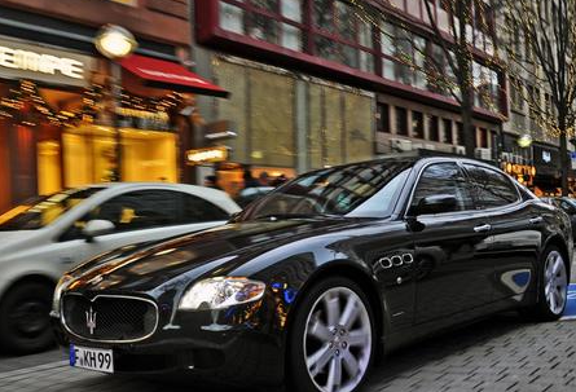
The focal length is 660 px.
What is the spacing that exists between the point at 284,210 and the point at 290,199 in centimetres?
15

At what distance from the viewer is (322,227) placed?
4.05m

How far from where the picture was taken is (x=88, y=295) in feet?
11.9

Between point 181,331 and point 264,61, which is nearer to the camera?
point 181,331

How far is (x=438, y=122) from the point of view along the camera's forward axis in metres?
28.9

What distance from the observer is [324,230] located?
12.9ft

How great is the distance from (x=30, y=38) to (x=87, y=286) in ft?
35.7

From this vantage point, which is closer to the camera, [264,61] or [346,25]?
[264,61]

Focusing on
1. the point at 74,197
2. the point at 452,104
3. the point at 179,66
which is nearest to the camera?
the point at 74,197

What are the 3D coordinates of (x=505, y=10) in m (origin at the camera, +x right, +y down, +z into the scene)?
(6.87, -5.84, 21.26)

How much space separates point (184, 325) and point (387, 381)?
4.99ft

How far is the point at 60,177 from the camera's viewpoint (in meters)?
14.1

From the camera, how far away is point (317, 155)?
2116 centimetres

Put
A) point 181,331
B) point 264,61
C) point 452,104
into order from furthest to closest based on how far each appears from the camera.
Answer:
point 452,104 > point 264,61 > point 181,331

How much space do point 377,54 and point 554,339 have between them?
20.0m

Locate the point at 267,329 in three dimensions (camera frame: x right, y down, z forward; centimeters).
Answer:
(-10, 67, 331)

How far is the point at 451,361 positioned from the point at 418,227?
99 cm

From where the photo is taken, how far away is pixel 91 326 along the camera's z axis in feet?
11.9

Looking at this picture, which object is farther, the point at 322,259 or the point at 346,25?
the point at 346,25

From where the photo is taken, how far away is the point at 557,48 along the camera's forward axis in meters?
22.6

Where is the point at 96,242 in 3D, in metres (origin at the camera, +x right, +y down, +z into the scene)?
(-1.80, 0.44, 6.24)

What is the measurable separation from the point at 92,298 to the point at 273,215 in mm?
1615

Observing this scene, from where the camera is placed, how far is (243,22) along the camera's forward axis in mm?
18428
